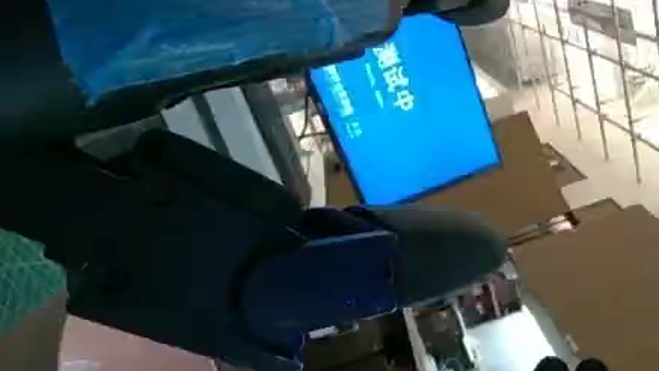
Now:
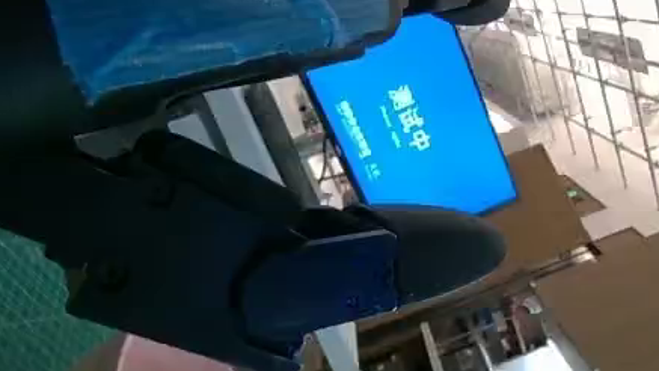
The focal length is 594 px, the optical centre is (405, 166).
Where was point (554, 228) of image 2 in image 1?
[534, 198]
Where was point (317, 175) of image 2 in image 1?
[298, 132]
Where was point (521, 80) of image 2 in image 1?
[508, 47]
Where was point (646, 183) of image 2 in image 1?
[627, 155]
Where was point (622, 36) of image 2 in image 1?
[612, 6]
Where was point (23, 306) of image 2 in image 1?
out of view
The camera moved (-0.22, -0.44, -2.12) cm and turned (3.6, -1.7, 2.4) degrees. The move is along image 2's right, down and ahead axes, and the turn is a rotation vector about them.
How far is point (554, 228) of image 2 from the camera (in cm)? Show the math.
In image 1: (534, 198)
Lens distortion: small
Corrected for the turn = (534, 198) rotated by (-3.6, 1.7, -2.4) degrees = (555, 230)
Shift in y = 230 − 228 = 2 px, too small to triangulate
Depth by eye ≈ 451.1 cm
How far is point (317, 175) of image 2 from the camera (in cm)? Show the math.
In image 1: (298, 132)
Lens distortion: small
Corrected for the turn = (298, 132) rotated by (-3.6, 1.7, -2.4) degrees = (316, 174)
Shift in x = 316 − 317 = -1 px, too small to triangulate
Depth by eye ≈ 149.8 cm
